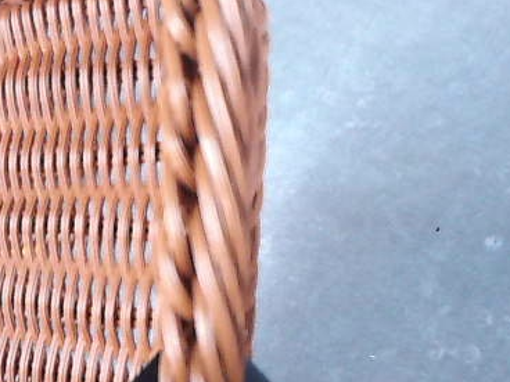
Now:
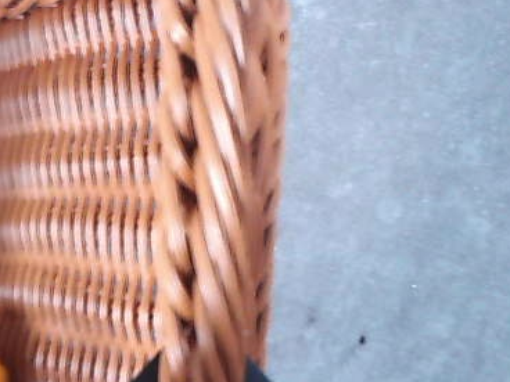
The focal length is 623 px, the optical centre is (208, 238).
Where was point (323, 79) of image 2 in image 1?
[259, 301]
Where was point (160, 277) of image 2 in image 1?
moved
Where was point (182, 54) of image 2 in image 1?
moved
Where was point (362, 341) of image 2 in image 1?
out of view
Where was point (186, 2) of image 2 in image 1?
moved
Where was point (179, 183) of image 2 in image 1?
moved
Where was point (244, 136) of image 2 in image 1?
moved
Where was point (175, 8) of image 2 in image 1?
moved
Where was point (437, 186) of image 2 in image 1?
out of view
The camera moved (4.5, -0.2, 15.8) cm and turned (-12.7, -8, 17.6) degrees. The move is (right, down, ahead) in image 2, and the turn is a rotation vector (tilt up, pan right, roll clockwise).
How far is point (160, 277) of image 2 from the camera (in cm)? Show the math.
In image 1: it moved, so can't triangulate
Depth ≈ 9.7 cm
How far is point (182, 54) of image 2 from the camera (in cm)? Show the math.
In image 1: it moved, so can't triangulate
Depth ≈ 10.0 cm
